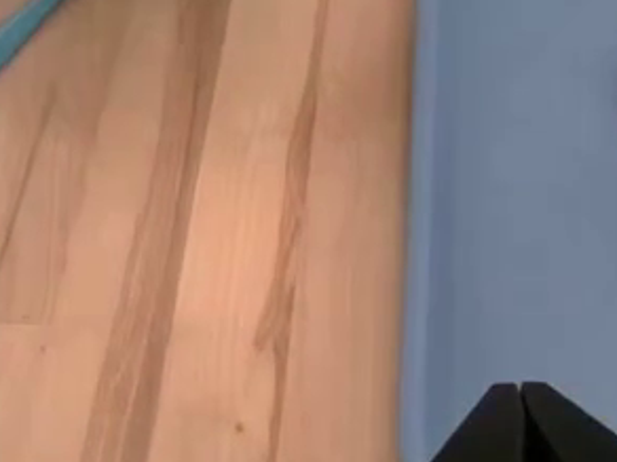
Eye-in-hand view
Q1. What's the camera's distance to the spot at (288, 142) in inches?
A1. 12.4

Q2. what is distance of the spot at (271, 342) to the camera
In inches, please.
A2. 10.9

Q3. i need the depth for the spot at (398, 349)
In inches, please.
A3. 10.5

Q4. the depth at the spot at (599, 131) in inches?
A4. 11.8

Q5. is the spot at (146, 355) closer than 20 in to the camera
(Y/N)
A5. Y

